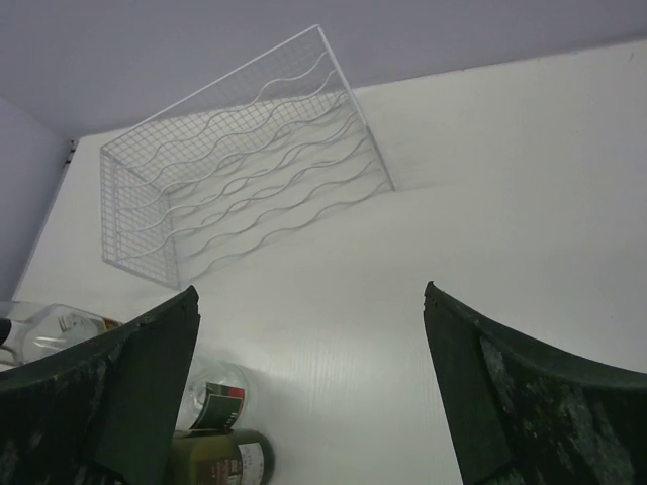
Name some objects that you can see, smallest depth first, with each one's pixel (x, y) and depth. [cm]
- clear bottle: [28, 331], 39.2 cm
- dark green bottle: [243, 457], 40.8 cm
- clear bottle: [217, 394], 43.4 cm
- white wire rack: [281, 141], 66.6 cm

